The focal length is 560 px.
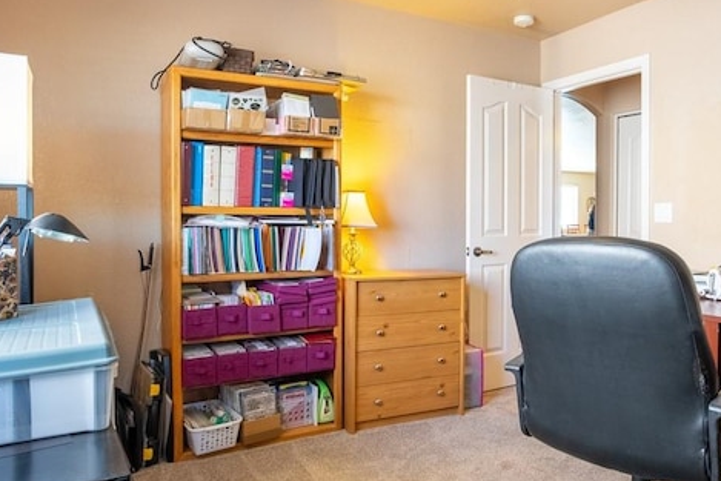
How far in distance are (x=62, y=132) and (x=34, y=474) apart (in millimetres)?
2335

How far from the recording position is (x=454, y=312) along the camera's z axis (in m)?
3.27

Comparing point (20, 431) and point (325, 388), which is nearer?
point (20, 431)

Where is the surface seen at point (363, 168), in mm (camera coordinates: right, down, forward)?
(24, -453, 3533)

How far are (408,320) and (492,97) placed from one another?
5.46ft

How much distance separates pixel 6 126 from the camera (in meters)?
1.74

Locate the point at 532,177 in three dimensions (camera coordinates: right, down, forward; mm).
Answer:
(1229, -449, 3938)

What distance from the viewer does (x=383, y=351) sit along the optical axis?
10.2ft

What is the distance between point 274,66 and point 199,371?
157 cm

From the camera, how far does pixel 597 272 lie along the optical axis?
138 centimetres

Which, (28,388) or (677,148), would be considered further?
(677,148)

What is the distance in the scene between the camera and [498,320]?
12.6 ft

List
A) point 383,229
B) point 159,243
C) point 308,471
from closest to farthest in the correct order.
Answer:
point 308,471 → point 159,243 → point 383,229

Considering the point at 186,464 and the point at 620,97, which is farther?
the point at 620,97

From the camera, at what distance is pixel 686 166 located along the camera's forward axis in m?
3.15

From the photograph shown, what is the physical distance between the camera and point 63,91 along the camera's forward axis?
284 centimetres

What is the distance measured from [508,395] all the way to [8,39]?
3415 mm

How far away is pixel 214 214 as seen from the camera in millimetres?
2900

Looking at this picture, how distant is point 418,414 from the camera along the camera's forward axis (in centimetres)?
322

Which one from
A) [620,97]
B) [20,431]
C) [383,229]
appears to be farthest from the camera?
[620,97]

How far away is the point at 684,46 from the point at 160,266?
3.18m

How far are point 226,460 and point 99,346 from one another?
1869 millimetres

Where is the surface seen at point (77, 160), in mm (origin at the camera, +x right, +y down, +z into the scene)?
(-1388, -395, 2873)
